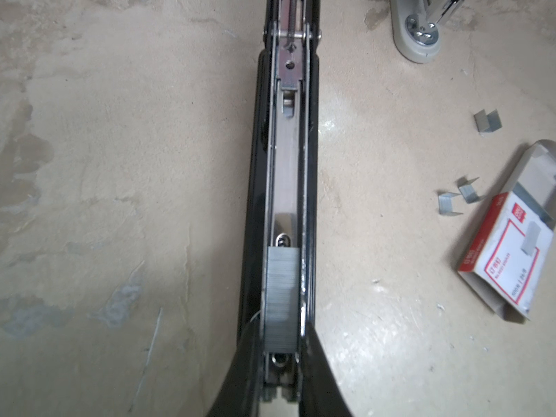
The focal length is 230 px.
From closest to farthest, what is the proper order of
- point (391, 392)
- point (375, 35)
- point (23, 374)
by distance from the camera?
point (23, 374) < point (391, 392) < point (375, 35)

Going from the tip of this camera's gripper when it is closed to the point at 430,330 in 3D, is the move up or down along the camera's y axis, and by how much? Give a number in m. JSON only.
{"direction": "down", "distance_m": 0.018}

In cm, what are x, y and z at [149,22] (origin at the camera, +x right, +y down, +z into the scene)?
(-8.0, -10.9, 14.3)

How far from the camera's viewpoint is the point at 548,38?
223 mm

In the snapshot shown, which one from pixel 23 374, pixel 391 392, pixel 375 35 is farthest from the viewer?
pixel 375 35

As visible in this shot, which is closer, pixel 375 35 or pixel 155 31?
pixel 155 31

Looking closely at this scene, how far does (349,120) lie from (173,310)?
14.9cm

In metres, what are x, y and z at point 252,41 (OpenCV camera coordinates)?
(-0.017, -0.106, 0.155)

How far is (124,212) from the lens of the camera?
11.9 cm

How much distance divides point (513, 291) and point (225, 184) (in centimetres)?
17.9

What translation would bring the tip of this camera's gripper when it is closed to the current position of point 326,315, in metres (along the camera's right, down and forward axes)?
(0.027, 0.006, 0.032)

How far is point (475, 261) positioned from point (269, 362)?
13.7cm

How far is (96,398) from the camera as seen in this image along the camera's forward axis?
0.335 feet

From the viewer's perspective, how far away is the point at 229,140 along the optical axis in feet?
0.450

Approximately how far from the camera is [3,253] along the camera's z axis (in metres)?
0.106

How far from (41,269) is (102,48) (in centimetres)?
11.8

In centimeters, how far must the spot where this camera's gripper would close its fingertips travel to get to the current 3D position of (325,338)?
4.3

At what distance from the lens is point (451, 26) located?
0.652ft

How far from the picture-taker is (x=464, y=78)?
0.188 meters

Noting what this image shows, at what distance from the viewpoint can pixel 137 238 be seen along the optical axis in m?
0.117

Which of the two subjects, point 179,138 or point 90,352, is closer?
point 90,352

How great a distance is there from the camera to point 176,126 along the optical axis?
0.133 m

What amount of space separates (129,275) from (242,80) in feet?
0.401

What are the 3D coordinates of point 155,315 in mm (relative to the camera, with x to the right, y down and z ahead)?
(-58, 48, 113)

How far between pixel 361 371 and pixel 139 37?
0.221m

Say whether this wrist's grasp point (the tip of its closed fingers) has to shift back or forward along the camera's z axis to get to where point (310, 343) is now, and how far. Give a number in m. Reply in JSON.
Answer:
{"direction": "back", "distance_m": 0.025}
